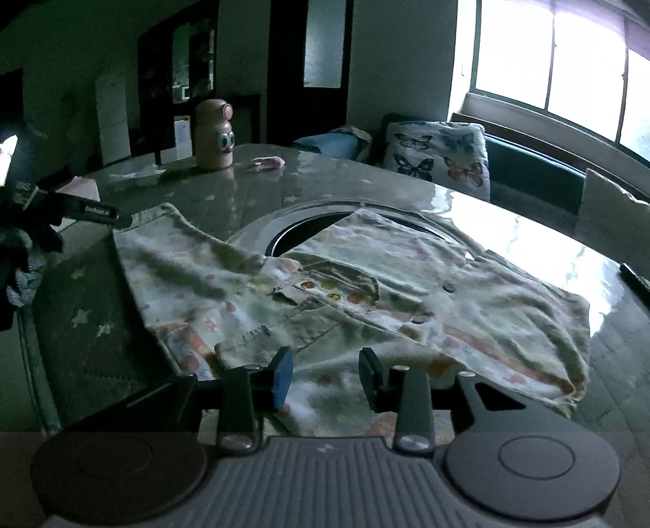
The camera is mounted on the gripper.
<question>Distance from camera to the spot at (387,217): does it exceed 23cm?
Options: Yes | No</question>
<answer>Yes</answer>
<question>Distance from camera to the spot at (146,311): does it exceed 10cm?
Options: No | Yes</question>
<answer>Yes</answer>
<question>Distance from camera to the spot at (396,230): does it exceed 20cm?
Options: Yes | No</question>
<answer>Yes</answer>
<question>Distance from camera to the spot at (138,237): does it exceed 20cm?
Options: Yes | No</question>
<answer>Yes</answer>
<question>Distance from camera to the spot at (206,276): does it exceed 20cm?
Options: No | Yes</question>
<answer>Yes</answer>
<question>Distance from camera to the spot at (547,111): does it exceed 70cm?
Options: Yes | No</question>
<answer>Yes</answer>
